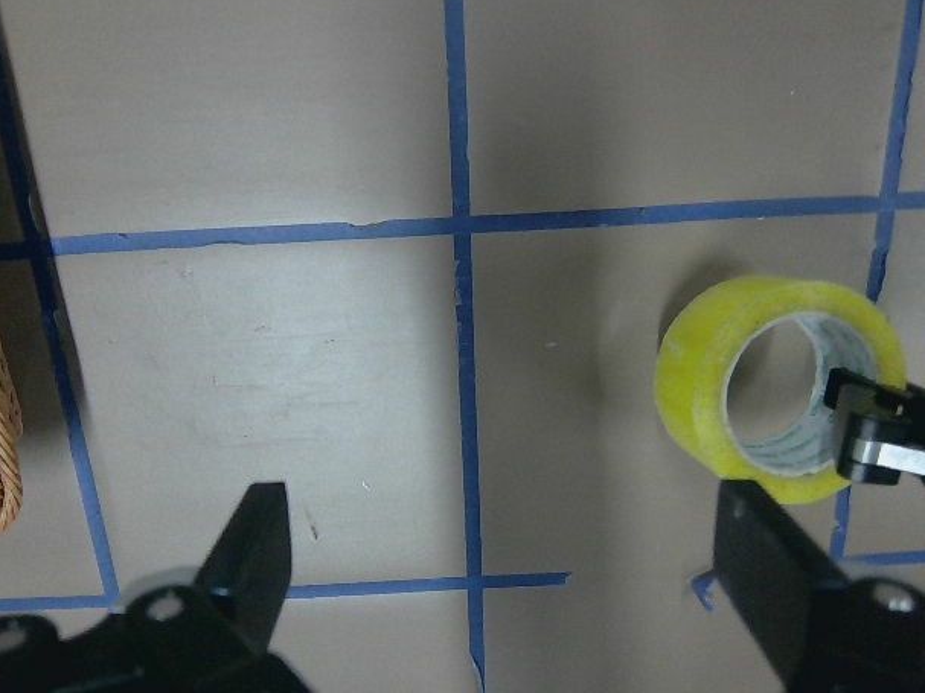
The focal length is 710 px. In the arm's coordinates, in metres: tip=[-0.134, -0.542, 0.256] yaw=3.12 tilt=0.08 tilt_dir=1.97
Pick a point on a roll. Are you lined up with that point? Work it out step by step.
Roll: pixel (852, 335)
Spot straight below the gripper: (464, 268)
Offset right in the image: about 0.190 m
Offset up in the image: about -0.024 m
Image right, in the arm's axes = (cos(yaw), sin(yaw)) = (cos(3.12), sin(3.12)) = (-1.000, 0.022)
Image up, in the arm's axes = (-sin(yaw), cos(yaw)) = (-0.022, -1.000)
Move = offset right * image right + offset up * image up = 0.190 * (-1.000, 0.022) + (-0.024) * (-0.022, -1.000) = (-0.189, 0.028) m
New position = tip + move = (-0.134, -0.542) + (-0.189, 0.028) = (-0.323, -0.514) m
Length of the move = sqrt((-0.189)^2 + 0.028^2) = 0.191 m
Lined up (within 0.02 m)? 0.191 >= 0.02, so no
